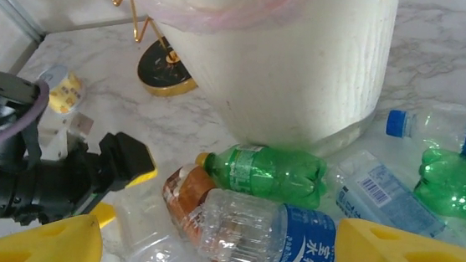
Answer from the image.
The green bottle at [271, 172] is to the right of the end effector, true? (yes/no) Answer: Yes.
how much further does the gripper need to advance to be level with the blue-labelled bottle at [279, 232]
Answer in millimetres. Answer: Something like 148 millimetres.
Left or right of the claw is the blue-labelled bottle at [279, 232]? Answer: Looks like right.
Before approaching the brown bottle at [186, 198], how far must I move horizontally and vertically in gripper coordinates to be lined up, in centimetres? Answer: It's 3.7 centimetres to the left and 17.1 centimetres down in the gripper's frame.
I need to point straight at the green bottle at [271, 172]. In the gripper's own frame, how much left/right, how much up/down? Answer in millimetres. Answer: The alignment correction needed for the green bottle at [271, 172] in the tool frame is 56 millimetres to the right and 139 millimetres down.
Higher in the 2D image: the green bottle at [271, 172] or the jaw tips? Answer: The green bottle at [271, 172] is higher in the 2D image.
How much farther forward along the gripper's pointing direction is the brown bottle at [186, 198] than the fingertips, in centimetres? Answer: Around 21.8 centimetres to go.
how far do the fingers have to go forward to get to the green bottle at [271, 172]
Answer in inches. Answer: 8.8 inches.
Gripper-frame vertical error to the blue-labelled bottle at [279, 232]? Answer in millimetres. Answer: It's 149 millimetres down in the gripper's frame.
